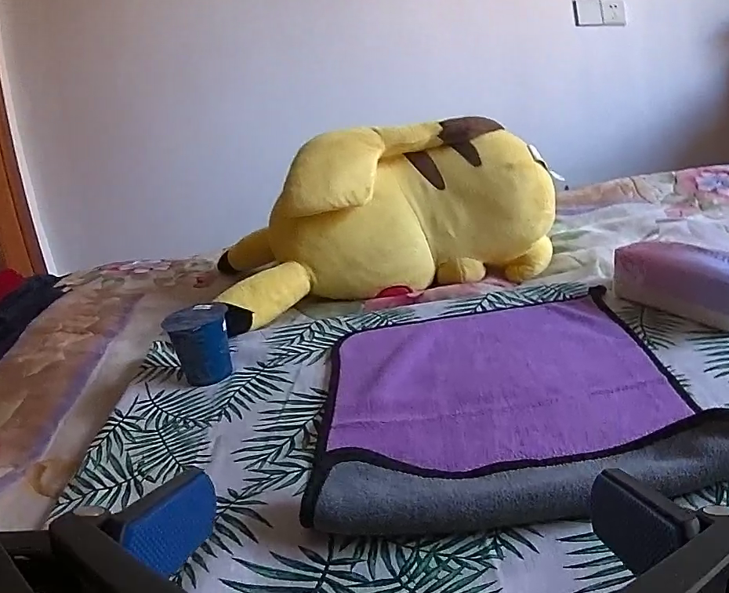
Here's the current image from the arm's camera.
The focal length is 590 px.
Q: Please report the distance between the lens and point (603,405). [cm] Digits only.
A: 40.1
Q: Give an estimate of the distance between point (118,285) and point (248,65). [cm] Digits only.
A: 97.6
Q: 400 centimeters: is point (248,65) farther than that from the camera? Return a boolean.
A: false
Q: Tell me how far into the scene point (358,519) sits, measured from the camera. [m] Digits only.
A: 0.313
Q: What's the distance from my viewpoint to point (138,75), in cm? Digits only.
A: 160.9
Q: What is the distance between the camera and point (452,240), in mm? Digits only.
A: 732
